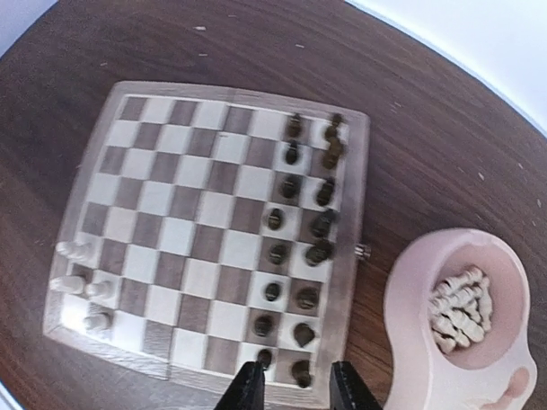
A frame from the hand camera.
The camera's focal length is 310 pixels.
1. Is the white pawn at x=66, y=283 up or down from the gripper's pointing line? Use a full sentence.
For pointing at the white pawn at x=66, y=283, the required vertical shift in the end effector's frame is down.
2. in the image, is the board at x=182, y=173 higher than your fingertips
Yes.
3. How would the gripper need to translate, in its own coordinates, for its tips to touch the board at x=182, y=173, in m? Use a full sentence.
To land the fingertips on the board at x=182, y=173, translate the gripper 0.103 metres left, 0.013 metres up and 0.197 metres forward.
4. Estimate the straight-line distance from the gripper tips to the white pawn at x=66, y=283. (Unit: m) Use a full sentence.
Right now, the white pawn at x=66, y=283 is 0.223 metres from the gripper tips.
